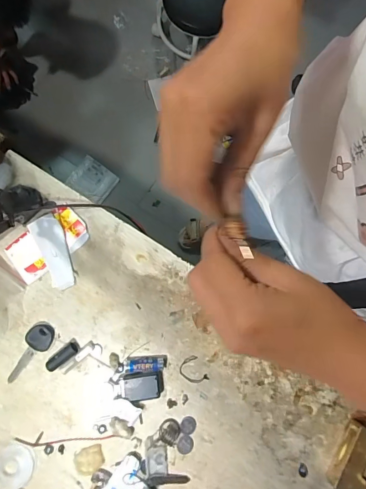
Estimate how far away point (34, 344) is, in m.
0.411
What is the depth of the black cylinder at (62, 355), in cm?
41.8
